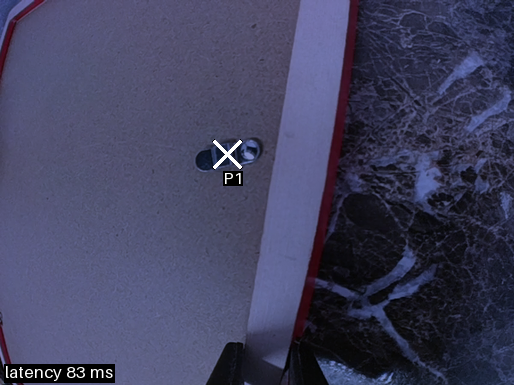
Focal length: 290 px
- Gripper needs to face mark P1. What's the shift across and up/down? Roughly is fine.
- 1 centimeter to the left, then 6 centimeters up
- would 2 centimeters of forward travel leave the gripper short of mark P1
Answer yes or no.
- yes
